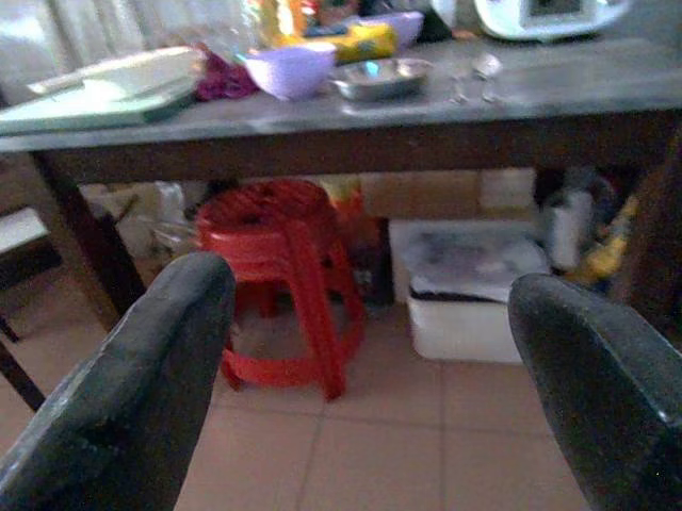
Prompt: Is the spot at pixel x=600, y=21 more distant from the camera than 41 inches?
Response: Nope

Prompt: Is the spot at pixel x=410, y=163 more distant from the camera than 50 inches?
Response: Nope

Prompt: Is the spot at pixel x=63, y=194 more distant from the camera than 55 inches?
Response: Nope

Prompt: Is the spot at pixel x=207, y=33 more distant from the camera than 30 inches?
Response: Yep

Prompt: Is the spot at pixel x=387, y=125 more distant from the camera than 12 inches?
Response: Yep

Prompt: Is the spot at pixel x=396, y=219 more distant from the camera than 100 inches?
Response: Nope

